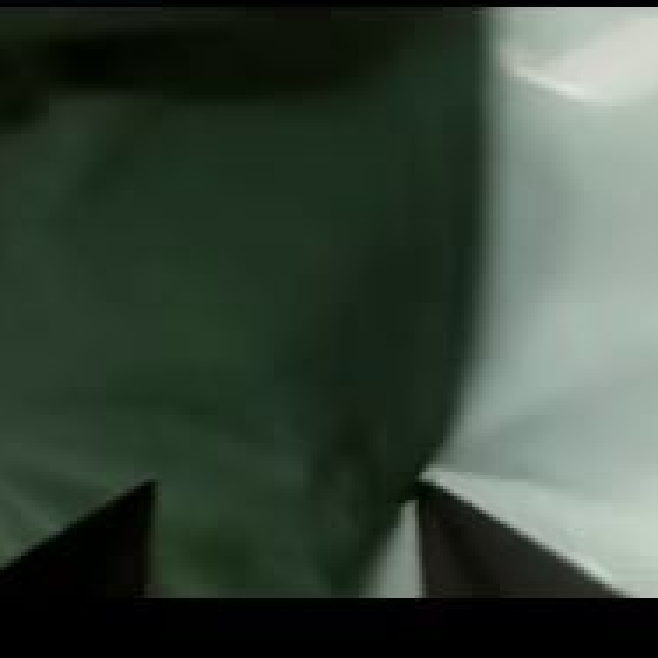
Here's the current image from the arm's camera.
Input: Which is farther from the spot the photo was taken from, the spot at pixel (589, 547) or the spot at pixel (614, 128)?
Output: spot at pixel (589, 547)
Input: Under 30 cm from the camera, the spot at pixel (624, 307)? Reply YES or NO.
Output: YES
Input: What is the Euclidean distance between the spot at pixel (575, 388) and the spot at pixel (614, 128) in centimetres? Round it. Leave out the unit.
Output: 5
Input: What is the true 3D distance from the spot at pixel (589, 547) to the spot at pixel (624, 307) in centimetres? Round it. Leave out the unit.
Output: 5
